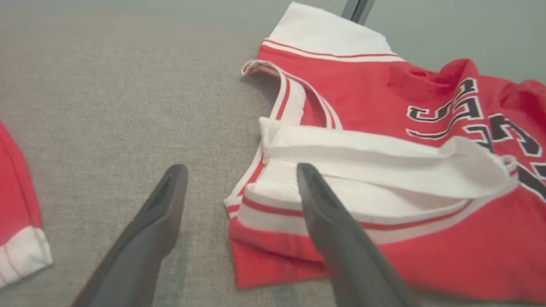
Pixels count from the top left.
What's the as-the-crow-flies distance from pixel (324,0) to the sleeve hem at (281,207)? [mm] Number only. 632
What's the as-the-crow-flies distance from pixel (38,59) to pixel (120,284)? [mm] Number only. 240
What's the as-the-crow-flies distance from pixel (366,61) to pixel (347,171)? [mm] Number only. 179
